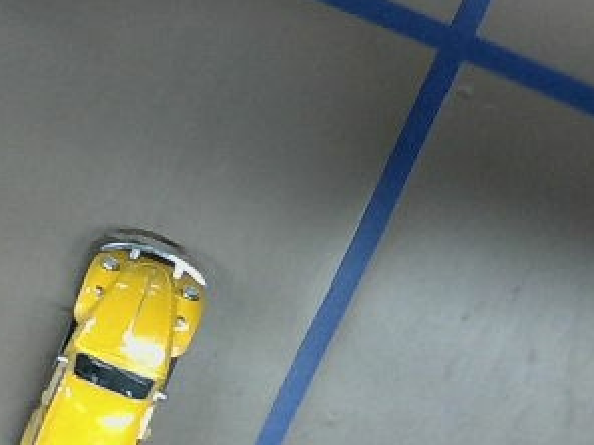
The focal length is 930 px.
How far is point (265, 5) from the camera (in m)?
0.35
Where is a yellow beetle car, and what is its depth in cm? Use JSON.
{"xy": [141, 297], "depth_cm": 35.4}
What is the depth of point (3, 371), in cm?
39.0
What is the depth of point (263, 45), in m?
0.36
